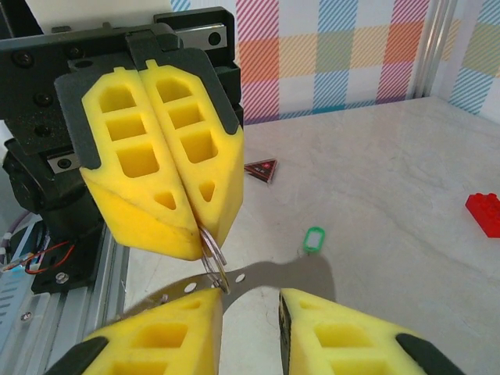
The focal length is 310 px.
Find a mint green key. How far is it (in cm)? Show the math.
Pixel: (312, 240)
Edge pixels: (305, 238), (323, 242)
Size in pixels = √((323 − 305)² + (242 − 238)²) = 18 px
Physical size ≈ 2.3 cm
Depth = focal length × physical size / size in pixels = 310 × 2.3 / 18 = 39.6 cm
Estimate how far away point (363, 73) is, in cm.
74.0
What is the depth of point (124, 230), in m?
0.093
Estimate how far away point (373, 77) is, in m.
0.753
